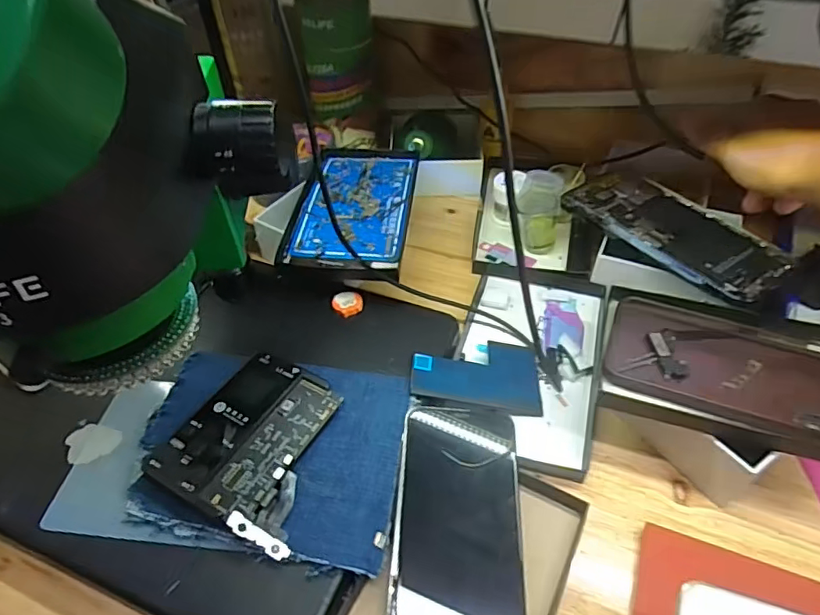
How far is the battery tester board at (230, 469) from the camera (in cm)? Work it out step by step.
Opposite edges: (303, 369), (209, 520)
True span parallel to the image plane ≈ 11.1 cm
Span in the image = √((303 - 209)² + (520 - 369)²) = 178 px
Focal length ≈ 530 px
Distance = focal length × true span / span in the image = 530 × 11.1 / 178 = 33.1 cm
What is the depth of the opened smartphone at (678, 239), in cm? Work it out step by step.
Opposite edges: (580, 184), (775, 287)
True span parallel to the image plane ≈ 17.6 cm
Span in the image = √((775 - 580)² + (287 - 184)²) = 221 px
Distance = focal length × true span / span in the image = 530 × 17.6 / 221 = 42.2 cm
